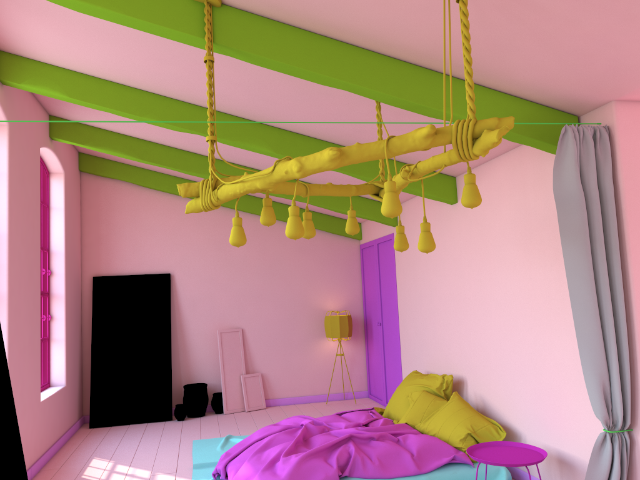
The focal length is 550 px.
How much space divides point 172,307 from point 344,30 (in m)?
6.23

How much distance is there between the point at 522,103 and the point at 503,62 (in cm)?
51

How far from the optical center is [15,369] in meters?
5.36

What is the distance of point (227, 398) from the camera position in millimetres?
8548

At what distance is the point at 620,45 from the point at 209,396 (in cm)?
747

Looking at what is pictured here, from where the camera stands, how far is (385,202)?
8.59ft

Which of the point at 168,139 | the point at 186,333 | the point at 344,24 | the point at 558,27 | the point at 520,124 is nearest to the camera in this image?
the point at 558,27

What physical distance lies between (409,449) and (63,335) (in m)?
4.96

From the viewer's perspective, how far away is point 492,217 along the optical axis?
526 centimetres

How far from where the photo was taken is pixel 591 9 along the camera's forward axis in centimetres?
286

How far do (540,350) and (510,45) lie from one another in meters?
2.52

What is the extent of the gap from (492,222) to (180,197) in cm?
540

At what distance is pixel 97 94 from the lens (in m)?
5.25

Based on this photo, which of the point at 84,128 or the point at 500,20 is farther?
the point at 84,128

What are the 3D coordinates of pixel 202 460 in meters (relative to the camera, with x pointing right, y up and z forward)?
(-1.28, -2.34, 6.04)

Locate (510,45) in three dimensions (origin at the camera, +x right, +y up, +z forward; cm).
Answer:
(114, 121, 333)

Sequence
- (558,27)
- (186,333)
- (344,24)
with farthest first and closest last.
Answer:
(186,333)
(344,24)
(558,27)

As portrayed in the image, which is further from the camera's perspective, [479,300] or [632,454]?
[479,300]

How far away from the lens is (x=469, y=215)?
570 centimetres

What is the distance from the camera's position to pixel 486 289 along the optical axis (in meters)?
5.41

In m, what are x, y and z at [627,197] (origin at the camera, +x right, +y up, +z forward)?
(2.03, 0.32, 3.65)

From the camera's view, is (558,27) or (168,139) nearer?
(558,27)

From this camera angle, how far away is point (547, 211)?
4.43 m
